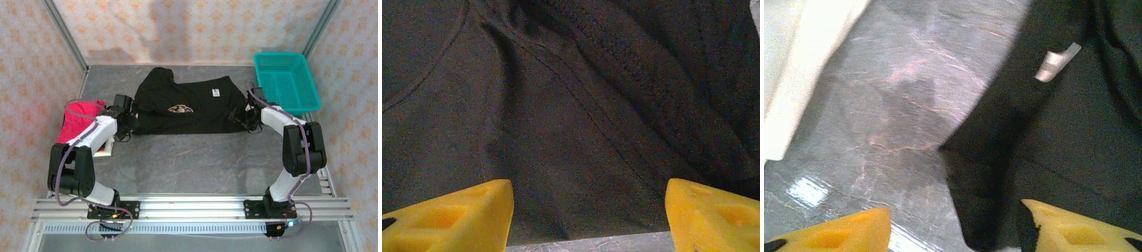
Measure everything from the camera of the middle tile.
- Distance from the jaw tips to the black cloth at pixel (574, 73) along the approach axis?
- 1.7 in
